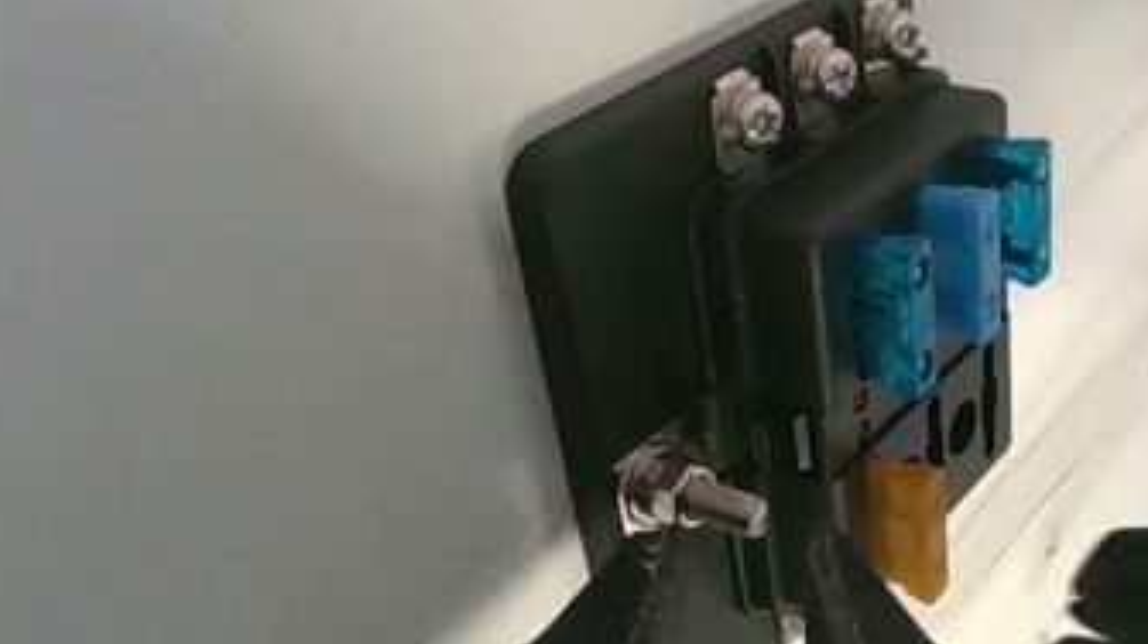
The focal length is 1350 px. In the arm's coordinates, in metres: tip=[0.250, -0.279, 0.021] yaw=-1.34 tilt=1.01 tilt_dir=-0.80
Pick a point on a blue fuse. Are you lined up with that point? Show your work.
Blue fuse: pixel (961, 220)
Spot straight below the gripper: (684, 544)
Offset right in the image ≈ 0.027 m
Offset up in the image ≈ 0.035 m
Image right, in the arm's axes = (cos(yaw), sin(yaw)) = (cos(-1.34), sin(-1.34)) = (0.229, -0.973)
Image up, in the arm's axes = (-sin(yaw), cos(yaw)) = (0.973, 0.229)
Move = offset right × image right + offset up × image up = 0.027 × (0.229, -0.973) + 0.035 × (0.973, 0.229) = (0.040, -0.018) m
Target = tip + move = (0.250, -0.279) + (0.040, -0.018) = (0.290, -0.297) m
Length of the move = √(0.040² + (-0.018)²) = 0.044 m
Lined up (within 0.02 m)? 0.044 ≥ 0.02, so no
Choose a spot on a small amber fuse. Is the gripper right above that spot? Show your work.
Small amber fuse: pixel (906, 494)
Spot straight below the gripper: (684, 544)
Offset right in the image ≈ 0.018 m
Offset up in the image ≈ 0.004 m
Image right, in the arm's axes = (cos(yaw), sin(yaw)) = (cos(-1.34), sin(-1.34)) = (0.229, -0.973)
Image up, in the arm's axes = (-sin(yaw), cos(yaw)) = (0.973, 0.229)
Move = offset right × image right + offset up × image up = 0.018 × (0.229, -0.973) + 0.004 × (0.973, 0.229) = (0.008, -0.017) m
Target = tip + move = (0.250, -0.279) + (0.008, -0.017) = (0.258, -0.296) m
Length of the move = √(0.008² + (-0.017)²) = 0.019 m
Lined up (within 0.02 m)? 0.019 < 0.02, so yes
